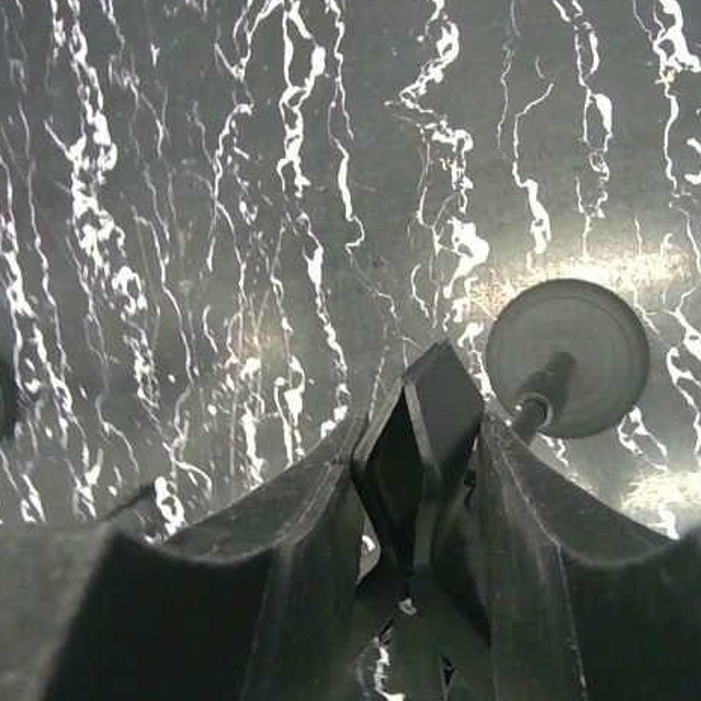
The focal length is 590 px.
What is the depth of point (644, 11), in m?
0.396
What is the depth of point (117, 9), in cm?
52.2
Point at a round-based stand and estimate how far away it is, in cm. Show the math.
Position in the image: (564, 318)
Opposite edges: (502, 311), (635, 403)
Apparent size = √((635 - 502)² + (403 - 311)²) = 162 px
True size ≈ 11.2 cm
Depth = focal length · true size / apparent size = 590 · 11.2 / 162 = 40.8 cm
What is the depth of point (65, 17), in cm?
53.8
